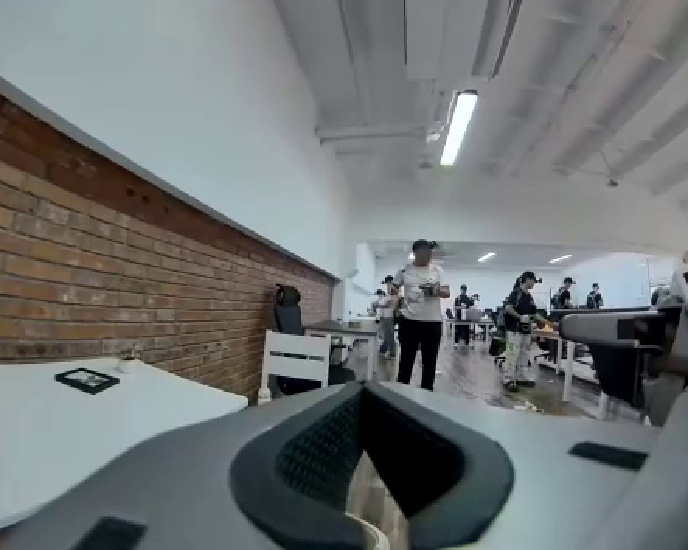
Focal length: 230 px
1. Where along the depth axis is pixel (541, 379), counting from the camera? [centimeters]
248.8 centimeters
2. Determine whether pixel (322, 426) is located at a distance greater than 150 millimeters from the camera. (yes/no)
No
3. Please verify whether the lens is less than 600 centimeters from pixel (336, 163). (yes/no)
Yes
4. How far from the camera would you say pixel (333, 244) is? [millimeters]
3090 millimeters
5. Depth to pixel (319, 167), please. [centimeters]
237.3 centimeters
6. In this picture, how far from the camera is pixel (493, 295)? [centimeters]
533.4 centimeters
